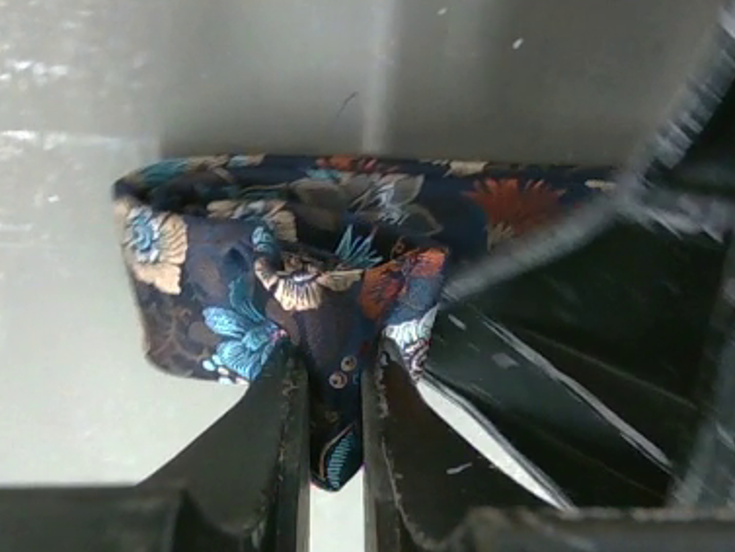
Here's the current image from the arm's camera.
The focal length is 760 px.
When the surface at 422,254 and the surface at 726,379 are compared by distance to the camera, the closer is the surface at 726,379.
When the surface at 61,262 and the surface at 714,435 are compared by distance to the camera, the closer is the surface at 714,435.
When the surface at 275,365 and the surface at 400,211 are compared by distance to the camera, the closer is the surface at 275,365.
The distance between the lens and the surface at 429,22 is 16.3 centimetres.
